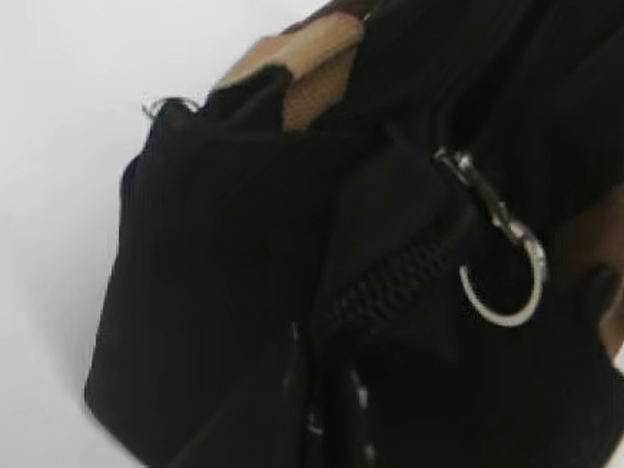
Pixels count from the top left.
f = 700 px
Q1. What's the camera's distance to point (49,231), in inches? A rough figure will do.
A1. 11 inches

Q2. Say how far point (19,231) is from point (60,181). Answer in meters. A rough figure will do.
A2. 0.03 meters

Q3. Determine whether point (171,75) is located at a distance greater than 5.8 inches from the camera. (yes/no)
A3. yes

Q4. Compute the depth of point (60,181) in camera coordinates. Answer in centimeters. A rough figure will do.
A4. 29 centimeters

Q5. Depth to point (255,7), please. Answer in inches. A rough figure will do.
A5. 14 inches

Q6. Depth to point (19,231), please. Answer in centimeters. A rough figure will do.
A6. 28 centimeters

